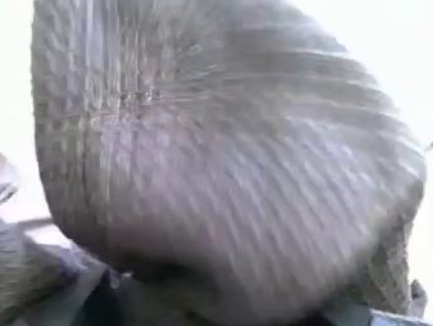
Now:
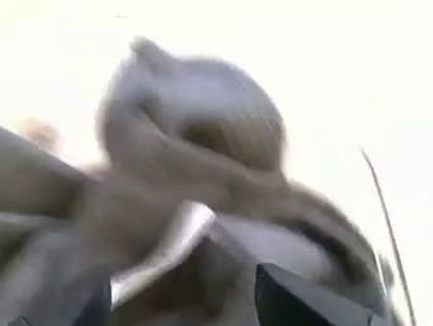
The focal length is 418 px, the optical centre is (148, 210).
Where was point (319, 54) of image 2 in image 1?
[402, 23]
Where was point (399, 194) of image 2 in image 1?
out of view
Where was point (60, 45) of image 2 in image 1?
out of view
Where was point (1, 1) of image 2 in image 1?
out of view
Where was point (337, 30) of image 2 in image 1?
out of view
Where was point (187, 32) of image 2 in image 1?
out of view
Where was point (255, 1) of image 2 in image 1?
out of view
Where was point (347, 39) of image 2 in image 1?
out of view
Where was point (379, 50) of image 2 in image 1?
out of view
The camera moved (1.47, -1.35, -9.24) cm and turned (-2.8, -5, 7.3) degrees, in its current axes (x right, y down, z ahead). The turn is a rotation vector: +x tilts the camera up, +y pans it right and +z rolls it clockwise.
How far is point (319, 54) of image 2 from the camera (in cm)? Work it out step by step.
In image 1: (402, 23)
Lens distortion: small
With the camera's turn undone = (402, 23) rotated by (2.8, 5, -7.3) degrees = (432, -50)
Parallax in x = 432 - 319 = 113 px
Pixels from centre = 432 - 148 = 284 px
Depth = (focal length × move right - pixels from centre × move ahead) / parallax = (418 × 1.47 - 284 × (-9.24)) / 113 = (614.46 - (-2624.16)) / 113 = 3238.62 / 113 = 28.7 cm
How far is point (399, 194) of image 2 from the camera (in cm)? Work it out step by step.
In image 1: out of view, so can't triangulate
Depth ≈ 27.9 cm
